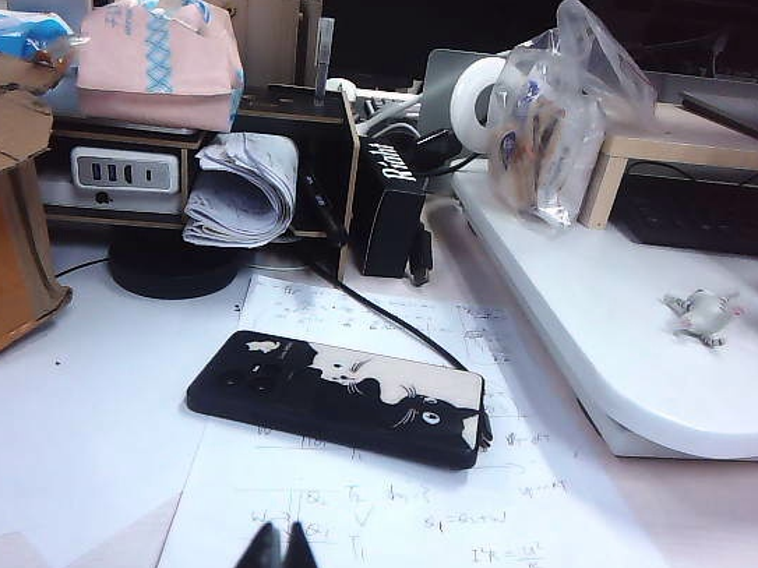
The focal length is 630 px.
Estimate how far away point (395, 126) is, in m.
0.709
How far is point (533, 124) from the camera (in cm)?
53.7
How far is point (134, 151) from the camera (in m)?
0.472
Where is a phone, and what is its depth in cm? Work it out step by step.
Pixel: (338, 398)
Opposite edges: (202, 371), (488, 426)
Apparent size = √((488 − 202)² + (426 − 371)²) = 291 px
True size ≈ 17.0 cm
Distance from the camera = focal length × true size / apparent size = 630 × 17.0 / 291 = 36.8 cm
